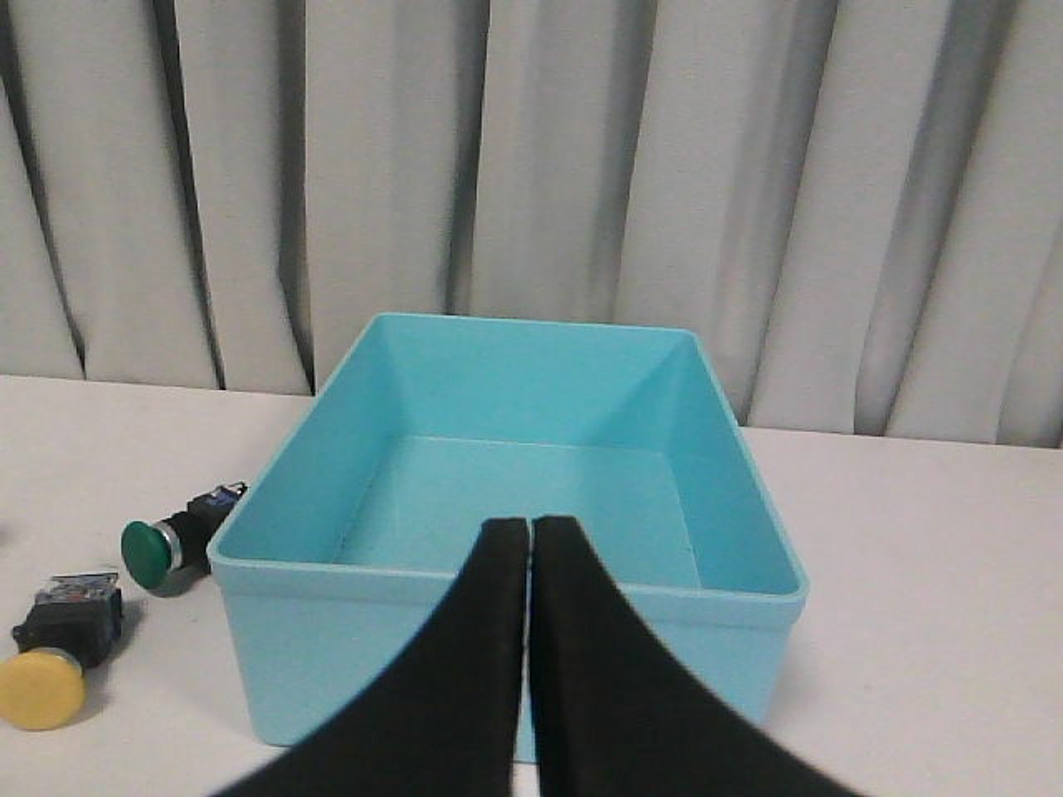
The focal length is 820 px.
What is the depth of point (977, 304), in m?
0.607
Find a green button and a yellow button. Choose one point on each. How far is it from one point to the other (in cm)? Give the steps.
Green button: at (145, 548), depth ≈ 44.2 cm
Yellow button: at (42, 684), depth ≈ 35.9 cm
Gap across the image ≈ 4.3 cm
Depth gap = 44.2 - 35.9 = 8.3 cm
Straight-line distance = √(gap across the image² + depth gap²) = √(4.3² + 8.3²) = 9.3 cm
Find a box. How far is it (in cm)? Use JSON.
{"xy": [452, 422], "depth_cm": 62.2}
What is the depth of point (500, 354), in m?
0.599
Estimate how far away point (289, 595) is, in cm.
32.3
